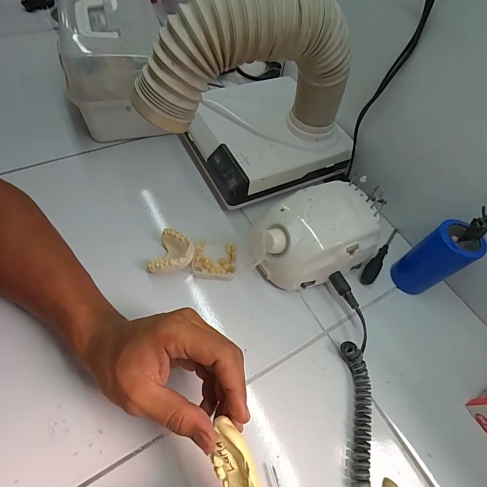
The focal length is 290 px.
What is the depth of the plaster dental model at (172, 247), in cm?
35.5
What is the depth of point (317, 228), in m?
0.32
